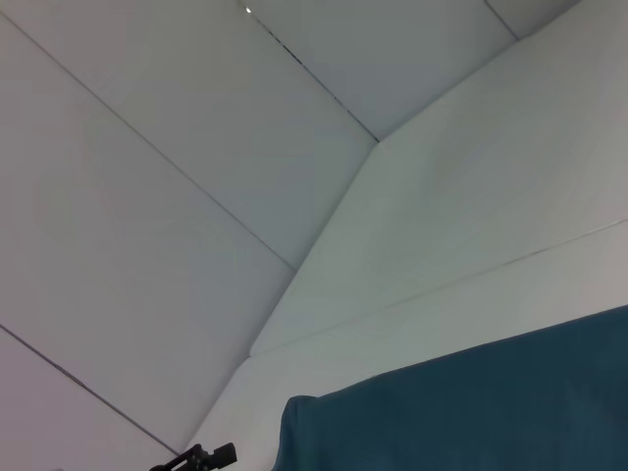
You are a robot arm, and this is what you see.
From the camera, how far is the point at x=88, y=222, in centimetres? 100.0 centimetres
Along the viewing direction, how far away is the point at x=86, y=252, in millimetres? 985 millimetres
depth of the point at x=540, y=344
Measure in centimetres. 43.5 centimetres
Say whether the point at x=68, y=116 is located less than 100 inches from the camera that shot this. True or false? True
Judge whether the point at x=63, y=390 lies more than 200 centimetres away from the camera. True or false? False
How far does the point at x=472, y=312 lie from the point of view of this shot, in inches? 21.7 inches
